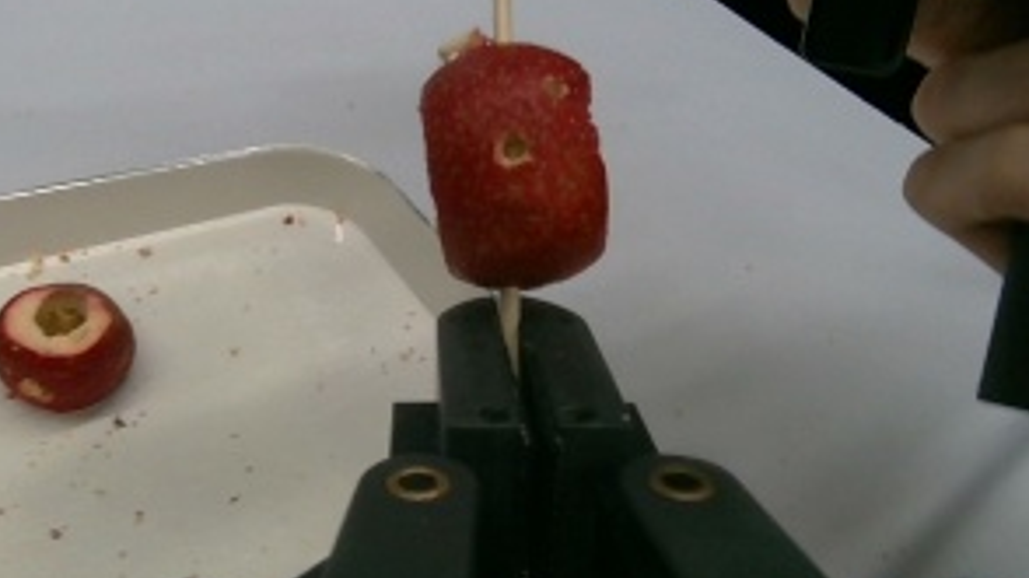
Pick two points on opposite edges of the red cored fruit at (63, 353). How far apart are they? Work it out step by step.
True size ~ 2.9 cm
Edge pixels: (63, 285), (63, 411)
Size in pixels = 411 - 285 = 126 px
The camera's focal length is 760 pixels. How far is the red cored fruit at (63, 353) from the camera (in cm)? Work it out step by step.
Depth = focal length * true size / size in pixels = 760 * 2.9 / 126 = 17.5 cm
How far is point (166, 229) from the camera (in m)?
0.217
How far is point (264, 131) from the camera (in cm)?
26.7
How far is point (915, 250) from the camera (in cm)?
31.7
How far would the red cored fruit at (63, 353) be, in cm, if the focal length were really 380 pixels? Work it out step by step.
Depth = focal length * true size / size in pixels = 380 * 2.9 / 126 = 8.7 cm
